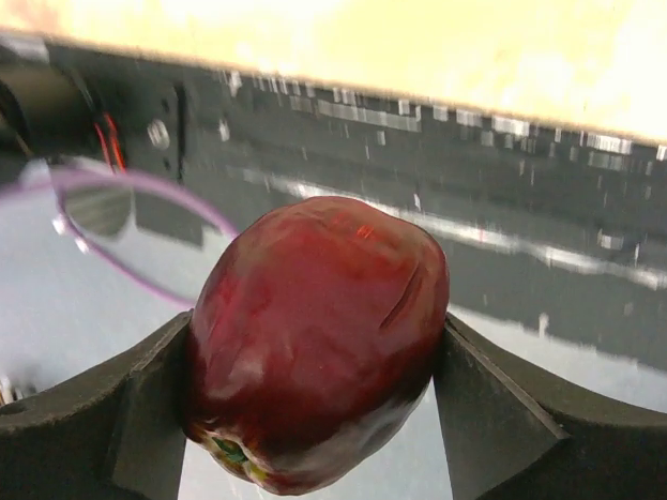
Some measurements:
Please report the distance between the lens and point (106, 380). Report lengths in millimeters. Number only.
96
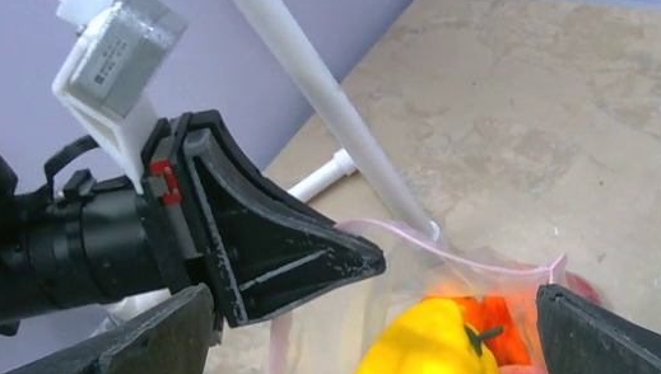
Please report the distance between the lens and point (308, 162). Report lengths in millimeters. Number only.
779
